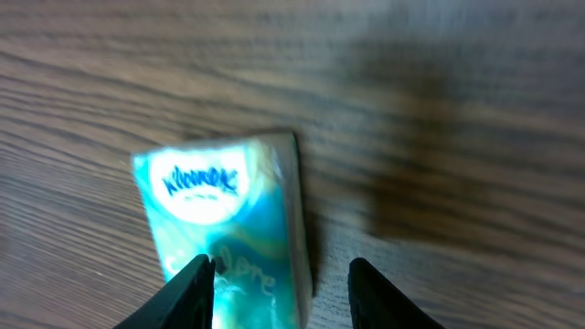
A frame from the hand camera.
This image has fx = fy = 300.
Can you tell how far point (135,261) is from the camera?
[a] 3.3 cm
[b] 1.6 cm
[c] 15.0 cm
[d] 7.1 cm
[c] 15.0 cm
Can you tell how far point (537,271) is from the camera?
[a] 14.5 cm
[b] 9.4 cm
[b] 9.4 cm
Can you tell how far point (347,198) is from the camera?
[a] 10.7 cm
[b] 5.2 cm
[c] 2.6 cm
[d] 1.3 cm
[a] 10.7 cm
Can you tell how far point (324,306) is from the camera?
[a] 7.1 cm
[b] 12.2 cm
[b] 12.2 cm
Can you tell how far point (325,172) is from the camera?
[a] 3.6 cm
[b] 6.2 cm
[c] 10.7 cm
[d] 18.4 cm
[c] 10.7 cm
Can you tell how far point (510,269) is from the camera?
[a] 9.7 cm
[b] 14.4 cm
[a] 9.7 cm
